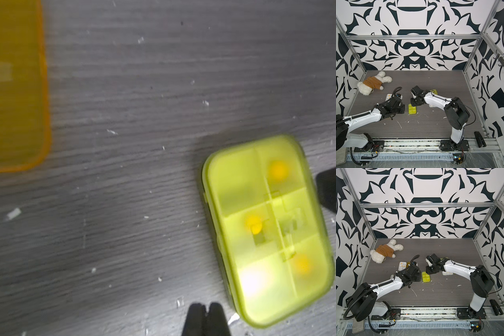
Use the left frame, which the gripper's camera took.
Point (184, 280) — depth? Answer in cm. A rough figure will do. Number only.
15
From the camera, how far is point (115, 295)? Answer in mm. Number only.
145
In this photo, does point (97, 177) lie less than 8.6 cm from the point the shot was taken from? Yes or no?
No
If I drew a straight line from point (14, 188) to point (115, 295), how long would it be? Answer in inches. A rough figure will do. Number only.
3
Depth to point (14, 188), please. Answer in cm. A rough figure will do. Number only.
14
